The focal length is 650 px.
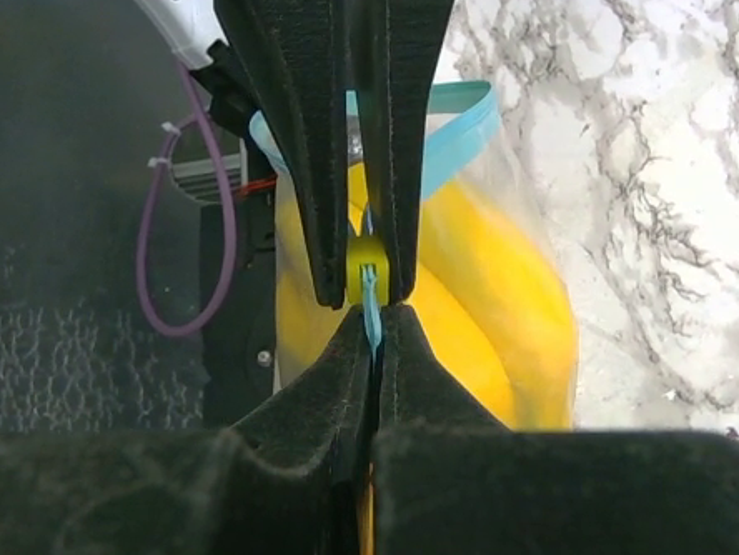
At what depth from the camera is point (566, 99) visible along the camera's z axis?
0.532 m

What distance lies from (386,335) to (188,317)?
0.427 metres

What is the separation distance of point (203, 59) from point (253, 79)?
30.4 centimetres

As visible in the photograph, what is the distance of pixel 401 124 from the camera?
0.363 feet

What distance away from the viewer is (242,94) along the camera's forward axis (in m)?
0.428

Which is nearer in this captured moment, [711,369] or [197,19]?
[197,19]

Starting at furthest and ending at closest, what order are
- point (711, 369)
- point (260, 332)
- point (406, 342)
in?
point (260, 332) > point (711, 369) > point (406, 342)

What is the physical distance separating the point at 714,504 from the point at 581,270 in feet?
1.564

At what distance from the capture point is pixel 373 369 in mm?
106

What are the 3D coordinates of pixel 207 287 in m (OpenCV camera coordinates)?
(-0.128, 0.007, 0.528)

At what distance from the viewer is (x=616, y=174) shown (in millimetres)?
505

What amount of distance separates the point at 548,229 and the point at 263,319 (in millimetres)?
231

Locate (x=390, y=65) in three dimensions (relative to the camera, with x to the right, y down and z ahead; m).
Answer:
(0.003, -0.035, 0.105)

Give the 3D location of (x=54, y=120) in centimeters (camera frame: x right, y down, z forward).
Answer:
(-28.8, -14.3, 60.4)

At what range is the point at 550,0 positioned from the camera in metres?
0.567

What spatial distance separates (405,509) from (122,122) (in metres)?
0.621

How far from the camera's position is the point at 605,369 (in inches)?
18.10

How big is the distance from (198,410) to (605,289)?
31.4 cm

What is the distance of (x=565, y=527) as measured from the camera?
1.19 inches

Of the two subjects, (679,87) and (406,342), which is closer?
(406,342)

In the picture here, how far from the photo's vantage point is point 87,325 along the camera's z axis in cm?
53.4

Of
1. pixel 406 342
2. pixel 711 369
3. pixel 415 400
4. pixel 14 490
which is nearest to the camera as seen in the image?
pixel 14 490

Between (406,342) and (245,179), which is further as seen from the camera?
(245,179)
